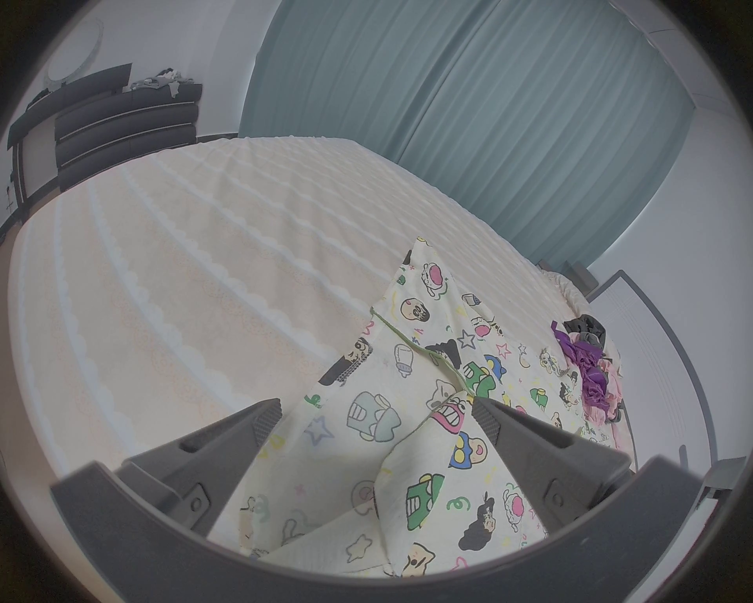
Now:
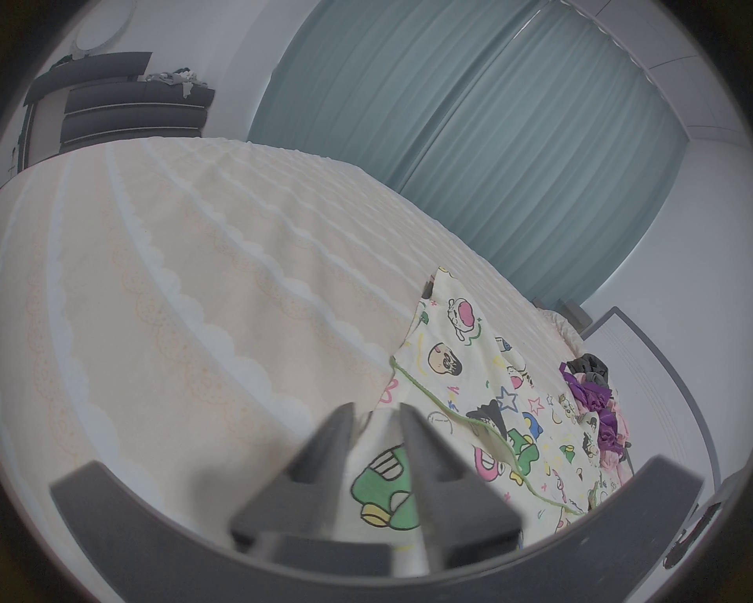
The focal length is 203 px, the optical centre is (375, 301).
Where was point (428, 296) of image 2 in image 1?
[408, 262]
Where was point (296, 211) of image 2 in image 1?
[297, 204]
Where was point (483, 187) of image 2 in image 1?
[482, 150]
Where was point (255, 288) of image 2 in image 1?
[276, 268]
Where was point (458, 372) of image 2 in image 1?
[426, 319]
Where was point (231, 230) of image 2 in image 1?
[252, 229]
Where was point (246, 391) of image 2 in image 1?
[277, 328]
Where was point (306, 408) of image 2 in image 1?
[312, 335]
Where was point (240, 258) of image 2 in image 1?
[262, 249]
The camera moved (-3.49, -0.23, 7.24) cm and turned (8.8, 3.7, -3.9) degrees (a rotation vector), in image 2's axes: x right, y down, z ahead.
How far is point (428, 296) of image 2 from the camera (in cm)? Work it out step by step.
In image 1: (408, 262)
Lens distortion: small
Corrected for the turn = (408, 262) rotated by (-8.8, -3.7, 3.9) degrees = (396, 296)
Shift in x = 396 - 428 = -32 px
Pixels from centre = 396 - 375 = 21 px
Depth = (focal length * move right - pixels from centre * move ahead) / shift = (203 * (-3.49) - 21 * 7.24) / (-32) = (-708.47 - 152.04) / (-32) = -860.51 / (-32) = 26.9 cm
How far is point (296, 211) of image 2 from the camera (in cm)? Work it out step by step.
In image 1: (297, 204)
Lens distortion: too large to triangulate
Depth ~ 24.7 cm
